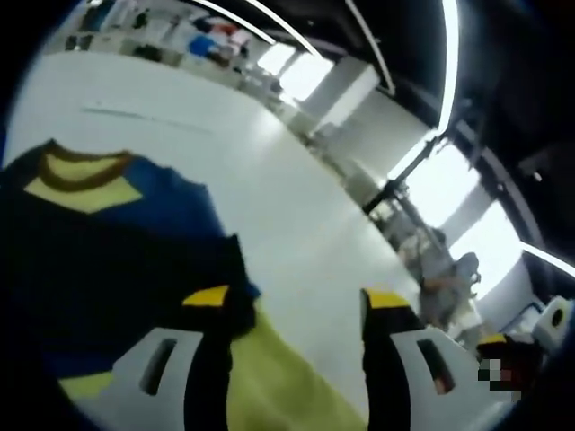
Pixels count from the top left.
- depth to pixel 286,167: 455 mm
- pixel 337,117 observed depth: 4053 mm
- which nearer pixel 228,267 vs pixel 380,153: pixel 228,267
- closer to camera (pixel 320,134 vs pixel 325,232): pixel 325,232
